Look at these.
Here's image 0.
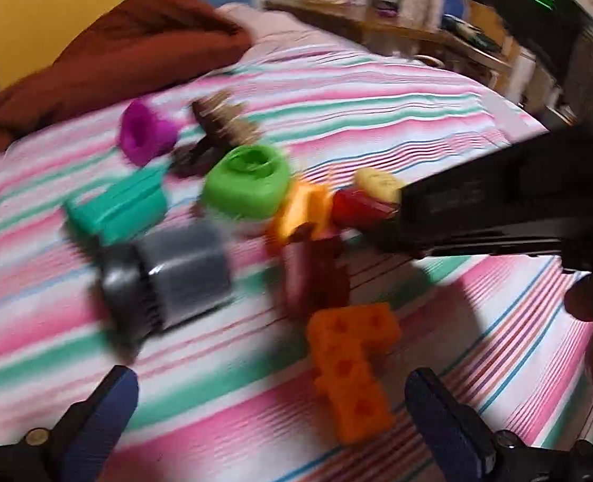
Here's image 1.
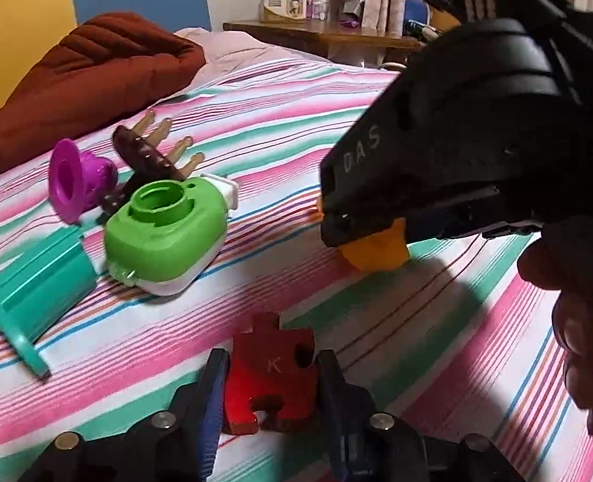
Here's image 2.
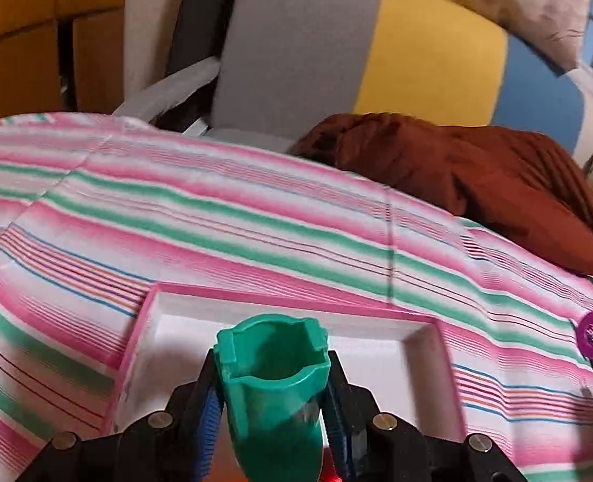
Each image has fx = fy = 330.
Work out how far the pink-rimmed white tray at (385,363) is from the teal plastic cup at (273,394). 14.0 centimeters
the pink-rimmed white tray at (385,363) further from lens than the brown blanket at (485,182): nope
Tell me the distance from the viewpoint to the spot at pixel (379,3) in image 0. 124.4 centimeters
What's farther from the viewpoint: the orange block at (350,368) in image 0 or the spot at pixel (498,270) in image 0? the spot at pixel (498,270) in image 0
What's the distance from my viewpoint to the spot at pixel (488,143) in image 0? 36.0 centimeters
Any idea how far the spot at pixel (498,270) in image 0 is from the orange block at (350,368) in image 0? 14.8 centimeters
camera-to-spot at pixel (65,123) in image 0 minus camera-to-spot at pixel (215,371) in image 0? 15.3 centimeters
